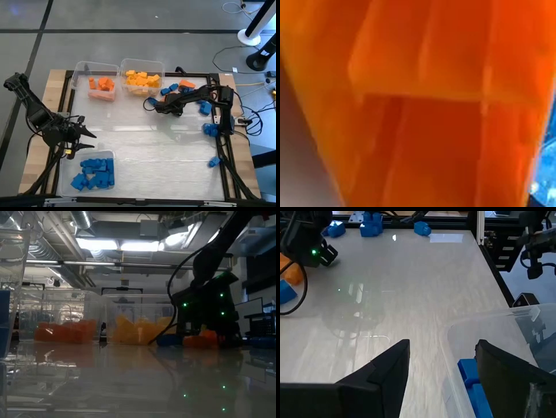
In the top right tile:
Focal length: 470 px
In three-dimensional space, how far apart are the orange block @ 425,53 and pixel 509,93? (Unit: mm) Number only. 13
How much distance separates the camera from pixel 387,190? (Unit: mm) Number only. 83
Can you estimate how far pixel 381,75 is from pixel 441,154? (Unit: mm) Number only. 20
